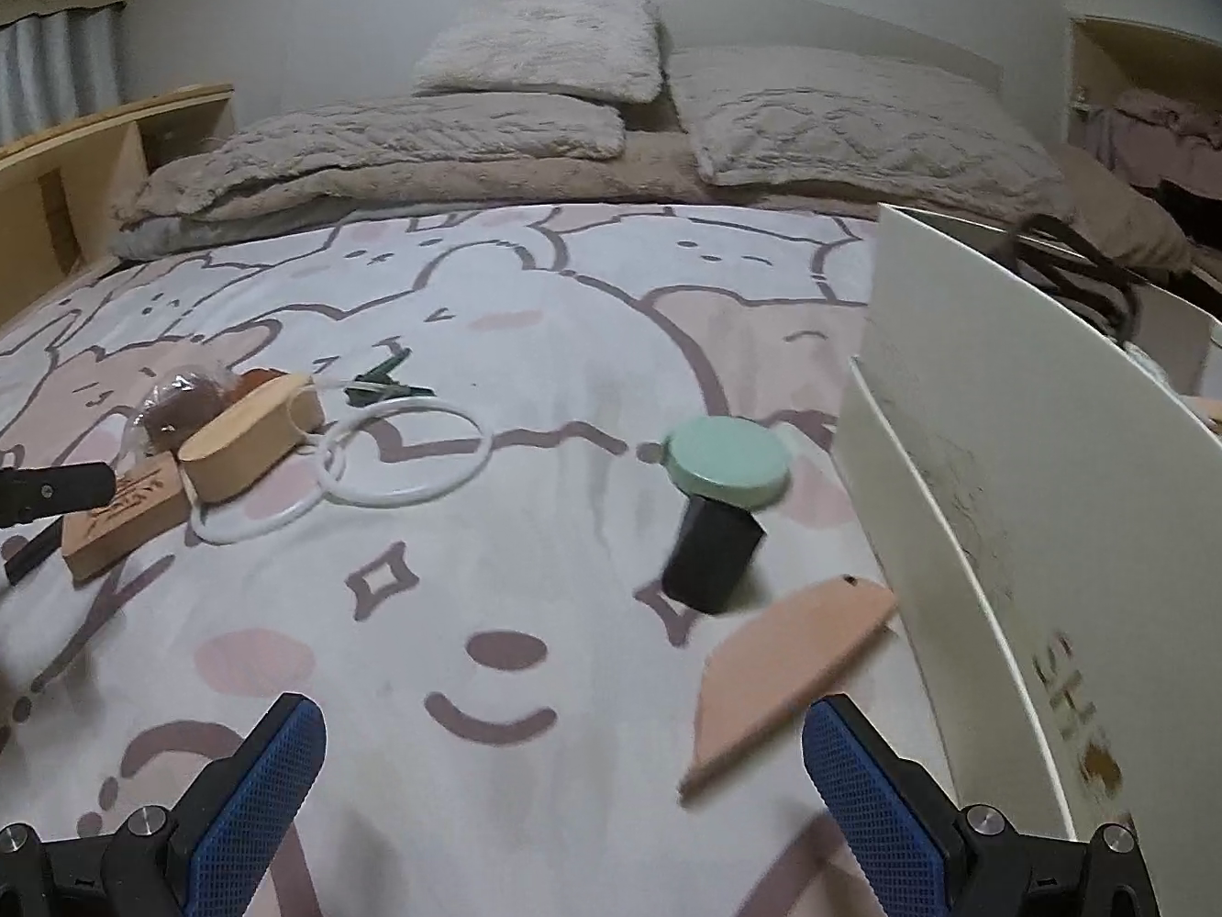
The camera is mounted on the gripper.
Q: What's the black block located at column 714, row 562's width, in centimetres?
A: 2.4 centimetres
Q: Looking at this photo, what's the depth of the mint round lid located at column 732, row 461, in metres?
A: 0.214 metres
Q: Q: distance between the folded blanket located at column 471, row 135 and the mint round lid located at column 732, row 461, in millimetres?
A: 677 millimetres
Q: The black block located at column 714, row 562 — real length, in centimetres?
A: 3.5 centimetres
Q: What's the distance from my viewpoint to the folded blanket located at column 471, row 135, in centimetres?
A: 61.5 centimetres
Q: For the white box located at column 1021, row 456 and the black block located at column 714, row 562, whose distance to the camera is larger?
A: the black block
